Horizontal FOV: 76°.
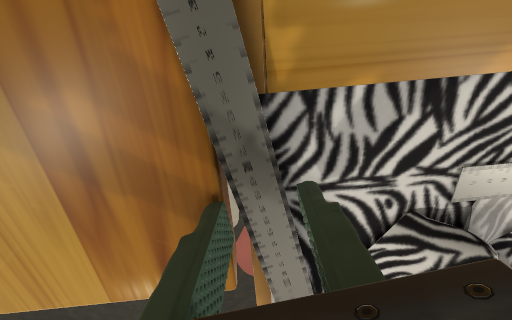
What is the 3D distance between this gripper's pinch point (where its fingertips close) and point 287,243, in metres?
0.036

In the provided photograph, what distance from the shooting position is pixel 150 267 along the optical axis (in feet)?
0.693

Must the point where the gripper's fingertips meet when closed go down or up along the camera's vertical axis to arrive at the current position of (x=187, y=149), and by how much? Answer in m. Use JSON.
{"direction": "up", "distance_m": 0.034}

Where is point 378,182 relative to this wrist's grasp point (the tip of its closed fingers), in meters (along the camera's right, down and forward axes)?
(0.072, -0.015, 0.022)

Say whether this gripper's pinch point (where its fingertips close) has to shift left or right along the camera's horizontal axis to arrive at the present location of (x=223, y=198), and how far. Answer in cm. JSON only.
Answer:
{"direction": "left", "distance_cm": 2.3}

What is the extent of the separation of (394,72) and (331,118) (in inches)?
1.52

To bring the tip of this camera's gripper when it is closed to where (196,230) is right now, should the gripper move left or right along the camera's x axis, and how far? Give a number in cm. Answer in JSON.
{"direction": "left", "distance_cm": 3.2}

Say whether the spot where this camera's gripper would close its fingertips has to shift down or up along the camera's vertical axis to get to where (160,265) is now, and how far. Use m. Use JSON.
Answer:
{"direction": "down", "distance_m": 0.039}

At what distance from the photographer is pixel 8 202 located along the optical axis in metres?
0.176

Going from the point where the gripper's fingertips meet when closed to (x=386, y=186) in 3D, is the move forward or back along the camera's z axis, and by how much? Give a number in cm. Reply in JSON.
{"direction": "forward", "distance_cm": 2.4}

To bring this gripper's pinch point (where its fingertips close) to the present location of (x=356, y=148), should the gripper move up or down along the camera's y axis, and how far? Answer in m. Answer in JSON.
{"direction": "up", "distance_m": 0.036}

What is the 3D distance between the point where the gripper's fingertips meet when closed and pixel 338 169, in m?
0.053

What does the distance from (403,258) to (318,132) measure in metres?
0.114

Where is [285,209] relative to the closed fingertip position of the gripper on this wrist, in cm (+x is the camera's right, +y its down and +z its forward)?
(1.2, 0.0, 0.7)

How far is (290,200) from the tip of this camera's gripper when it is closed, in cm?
3.0

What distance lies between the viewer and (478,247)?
20.2 centimetres

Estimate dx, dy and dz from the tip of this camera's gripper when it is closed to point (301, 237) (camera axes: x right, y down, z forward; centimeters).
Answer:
(2.7, 2.5, 4.3)

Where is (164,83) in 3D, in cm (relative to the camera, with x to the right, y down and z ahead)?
(-4.1, -3.4, 14.7)

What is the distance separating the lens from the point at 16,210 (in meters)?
0.179

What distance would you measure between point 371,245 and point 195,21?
19.1cm
